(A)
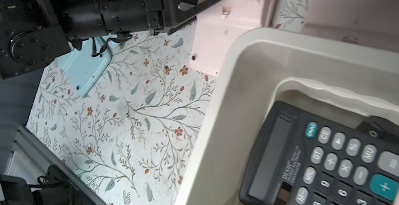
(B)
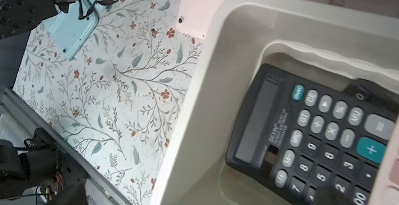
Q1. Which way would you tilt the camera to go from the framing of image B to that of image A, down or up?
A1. Up.

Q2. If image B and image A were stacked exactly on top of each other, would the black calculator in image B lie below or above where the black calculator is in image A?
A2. Above.

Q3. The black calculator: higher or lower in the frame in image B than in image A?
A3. Higher.

